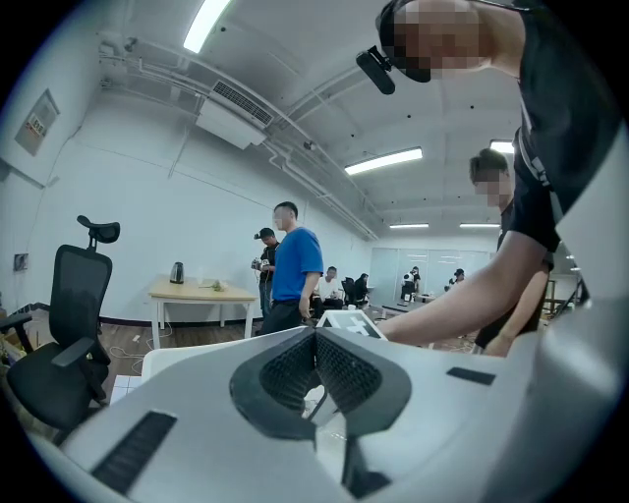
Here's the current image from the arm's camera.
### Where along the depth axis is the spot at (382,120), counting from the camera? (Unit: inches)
~76.1 in.

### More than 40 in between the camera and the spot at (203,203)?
Yes.

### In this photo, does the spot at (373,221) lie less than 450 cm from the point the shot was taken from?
No.

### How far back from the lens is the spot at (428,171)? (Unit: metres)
~2.864 m.

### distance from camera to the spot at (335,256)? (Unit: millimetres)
~4564 mm.

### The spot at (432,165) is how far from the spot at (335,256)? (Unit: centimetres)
~358.9 cm.

